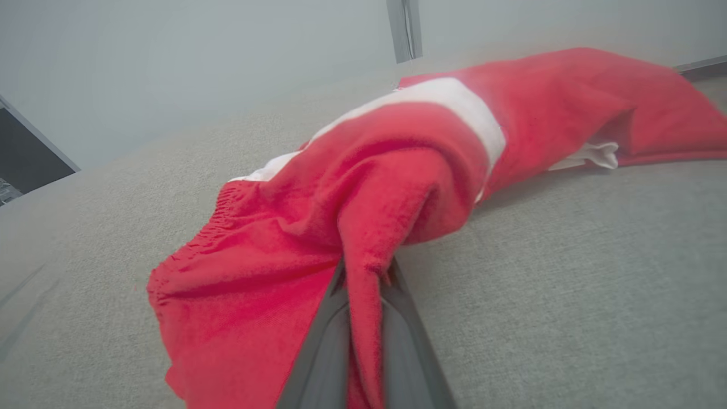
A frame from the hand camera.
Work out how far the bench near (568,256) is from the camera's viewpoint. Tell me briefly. Measured from the camera, the bench near (568,256) is 6.0 inches away.
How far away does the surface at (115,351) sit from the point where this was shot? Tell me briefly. The depth of the surface at (115,351) is 7.5 inches.
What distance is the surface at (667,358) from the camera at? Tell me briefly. The surface at (667,358) has a depth from the camera of 4.4 inches.
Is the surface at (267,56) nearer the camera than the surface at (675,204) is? Nope.
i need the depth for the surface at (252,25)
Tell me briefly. The depth of the surface at (252,25) is 24.2 inches.
